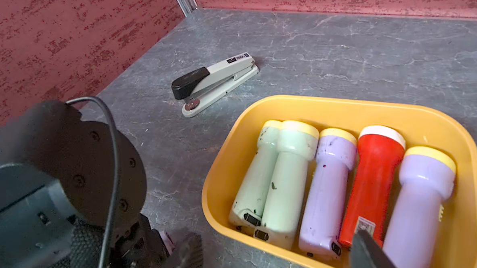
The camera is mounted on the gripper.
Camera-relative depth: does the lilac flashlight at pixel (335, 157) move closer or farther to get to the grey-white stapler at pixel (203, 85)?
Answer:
farther
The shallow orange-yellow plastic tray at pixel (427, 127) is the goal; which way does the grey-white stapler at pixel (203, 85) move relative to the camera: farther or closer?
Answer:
closer
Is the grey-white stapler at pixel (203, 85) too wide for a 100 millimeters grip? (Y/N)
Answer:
N
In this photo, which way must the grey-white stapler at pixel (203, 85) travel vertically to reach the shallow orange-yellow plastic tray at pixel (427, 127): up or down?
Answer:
down
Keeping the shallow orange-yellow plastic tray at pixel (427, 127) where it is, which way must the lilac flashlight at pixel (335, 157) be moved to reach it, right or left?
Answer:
right
